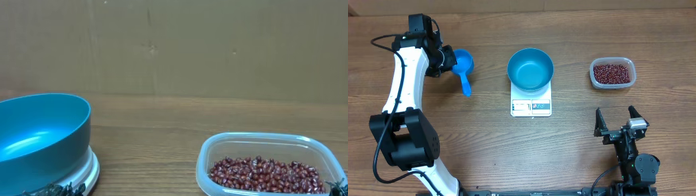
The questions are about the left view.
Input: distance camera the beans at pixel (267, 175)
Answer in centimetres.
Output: 29.8 cm
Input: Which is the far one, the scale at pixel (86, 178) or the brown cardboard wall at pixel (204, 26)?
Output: the brown cardboard wall
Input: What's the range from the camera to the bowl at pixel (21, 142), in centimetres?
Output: 40.1 cm
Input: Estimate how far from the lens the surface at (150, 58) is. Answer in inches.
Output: 24.7 in
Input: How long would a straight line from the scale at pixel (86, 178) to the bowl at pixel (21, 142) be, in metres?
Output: 0.126 m
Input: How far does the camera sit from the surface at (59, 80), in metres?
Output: 0.701 m
